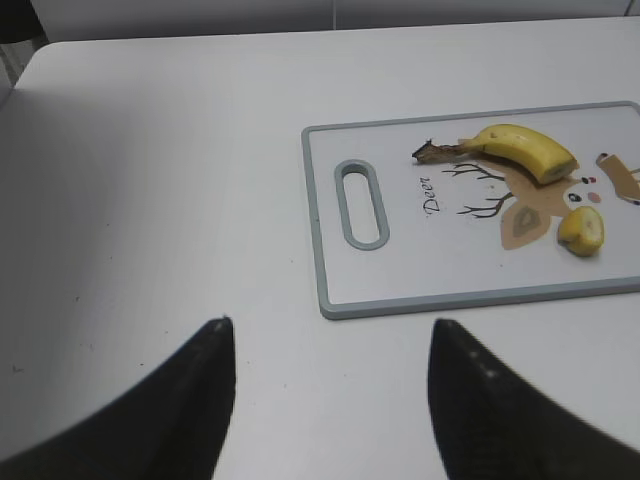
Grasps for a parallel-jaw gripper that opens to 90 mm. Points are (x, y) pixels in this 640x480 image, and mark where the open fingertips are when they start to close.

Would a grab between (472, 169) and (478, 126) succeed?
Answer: Yes

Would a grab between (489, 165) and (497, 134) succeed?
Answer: Yes

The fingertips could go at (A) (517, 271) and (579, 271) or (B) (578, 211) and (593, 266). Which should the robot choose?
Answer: B

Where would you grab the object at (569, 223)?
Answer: [[546, 237], [608, 238]]

